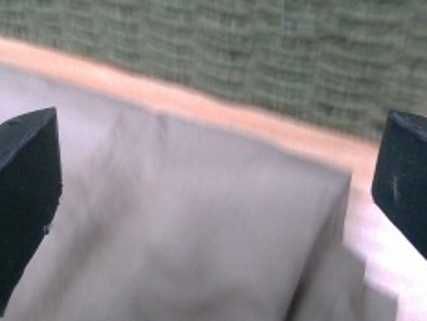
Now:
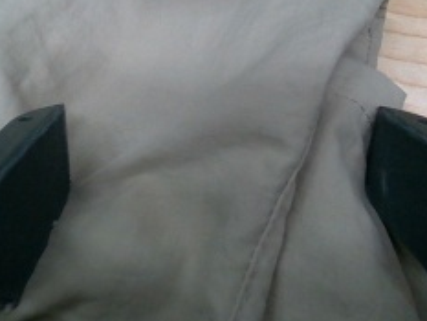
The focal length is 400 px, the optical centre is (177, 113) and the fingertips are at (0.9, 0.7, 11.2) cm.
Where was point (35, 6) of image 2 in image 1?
[80, 170]
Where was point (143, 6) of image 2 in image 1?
[161, 168]
